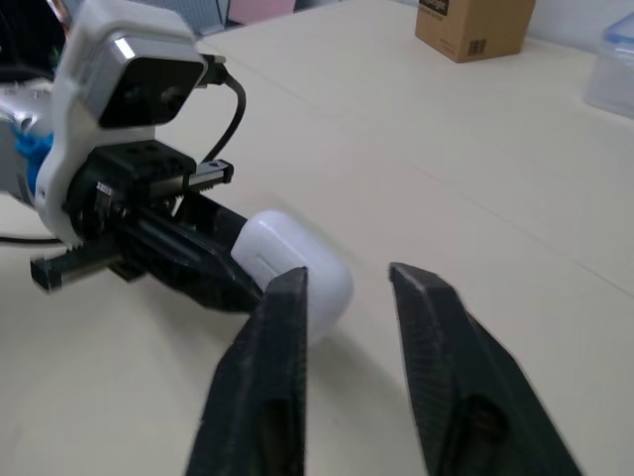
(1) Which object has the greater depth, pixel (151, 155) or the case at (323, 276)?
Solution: Pixel (151, 155).
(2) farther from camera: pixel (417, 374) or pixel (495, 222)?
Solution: Pixel (495, 222).
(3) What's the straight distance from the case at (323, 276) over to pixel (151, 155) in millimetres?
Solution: 102 mm.
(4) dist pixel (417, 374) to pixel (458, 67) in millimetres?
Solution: 568 mm.
